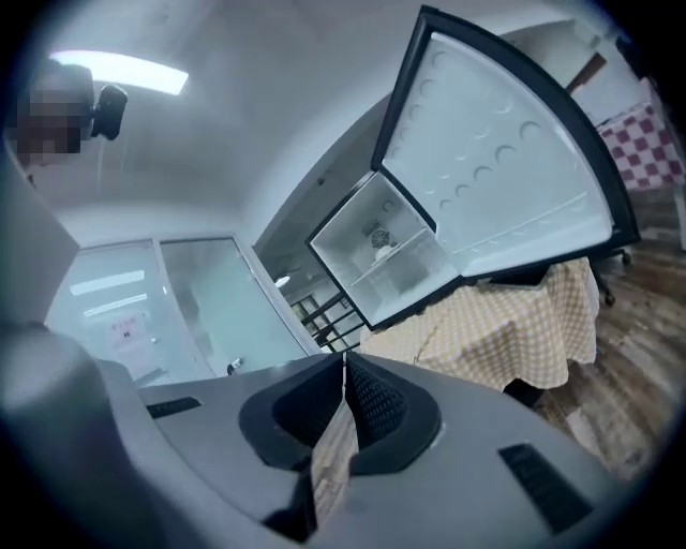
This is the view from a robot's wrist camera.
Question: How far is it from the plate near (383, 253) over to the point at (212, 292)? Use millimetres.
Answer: 1681 mm

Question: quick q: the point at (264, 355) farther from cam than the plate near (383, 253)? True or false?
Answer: true

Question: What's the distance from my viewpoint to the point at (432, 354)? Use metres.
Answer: 0.303 m

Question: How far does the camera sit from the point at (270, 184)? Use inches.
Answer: 67.1 in

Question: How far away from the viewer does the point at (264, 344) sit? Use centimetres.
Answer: 146.8 cm

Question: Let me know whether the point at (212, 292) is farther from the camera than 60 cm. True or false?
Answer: true

